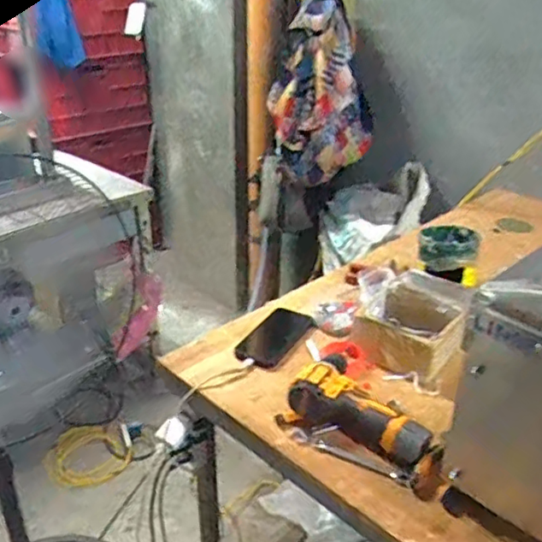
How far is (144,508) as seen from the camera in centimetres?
166.2

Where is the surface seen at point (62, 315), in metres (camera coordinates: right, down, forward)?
(-0.680, 0.144, 1.953)

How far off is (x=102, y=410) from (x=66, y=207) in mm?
705

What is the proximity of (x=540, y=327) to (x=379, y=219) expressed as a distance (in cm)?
127.4

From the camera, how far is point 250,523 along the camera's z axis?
1648 mm

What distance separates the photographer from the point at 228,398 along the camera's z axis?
0.939 metres

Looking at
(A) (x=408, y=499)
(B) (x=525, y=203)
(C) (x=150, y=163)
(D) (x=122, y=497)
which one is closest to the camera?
(A) (x=408, y=499)

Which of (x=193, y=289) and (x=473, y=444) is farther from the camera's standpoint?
(x=193, y=289)

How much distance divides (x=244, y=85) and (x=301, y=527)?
4.754 feet

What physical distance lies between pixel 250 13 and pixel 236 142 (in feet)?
1.471

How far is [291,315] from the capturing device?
111.2cm

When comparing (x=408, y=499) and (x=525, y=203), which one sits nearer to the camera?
(x=408, y=499)

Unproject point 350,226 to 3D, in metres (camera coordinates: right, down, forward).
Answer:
(0.239, -0.134, 1.800)

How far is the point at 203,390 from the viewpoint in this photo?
953mm

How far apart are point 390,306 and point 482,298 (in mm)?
439

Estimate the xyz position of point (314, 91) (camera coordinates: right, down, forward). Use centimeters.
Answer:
(12.3, -51.2, 172.0)

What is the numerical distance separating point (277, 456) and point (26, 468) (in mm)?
1239

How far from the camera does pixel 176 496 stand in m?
1.695

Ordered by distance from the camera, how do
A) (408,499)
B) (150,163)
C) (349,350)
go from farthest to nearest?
(150,163) → (349,350) → (408,499)

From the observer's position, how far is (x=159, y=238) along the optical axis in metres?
2.842

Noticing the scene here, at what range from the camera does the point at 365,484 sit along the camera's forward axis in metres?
0.793

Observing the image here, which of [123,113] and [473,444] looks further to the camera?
[123,113]

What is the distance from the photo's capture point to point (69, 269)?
195.4 cm
